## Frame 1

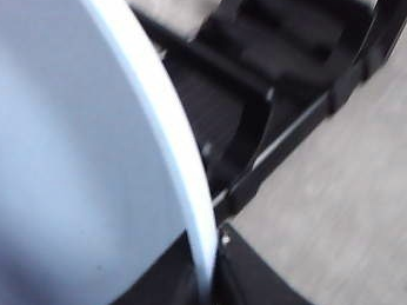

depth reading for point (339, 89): 14.2 inches
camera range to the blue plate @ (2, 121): 6.3 inches
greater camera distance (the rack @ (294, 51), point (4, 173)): the rack @ (294, 51)
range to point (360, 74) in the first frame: 15.0 inches
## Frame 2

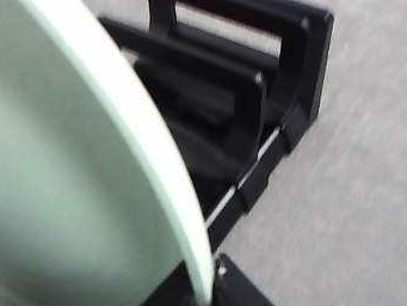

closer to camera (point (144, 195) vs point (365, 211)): point (144, 195)
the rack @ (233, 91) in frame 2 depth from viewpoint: 11.1 inches
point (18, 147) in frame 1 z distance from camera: 6.3 inches
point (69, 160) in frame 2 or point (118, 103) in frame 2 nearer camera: point (118, 103) in frame 2
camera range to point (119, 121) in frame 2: 3.6 inches
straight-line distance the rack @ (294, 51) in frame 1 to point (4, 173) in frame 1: 9.8 inches
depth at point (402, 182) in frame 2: 12.3 inches
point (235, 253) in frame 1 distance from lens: 4.4 inches
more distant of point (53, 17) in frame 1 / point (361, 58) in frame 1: point (361, 58) in frame 1
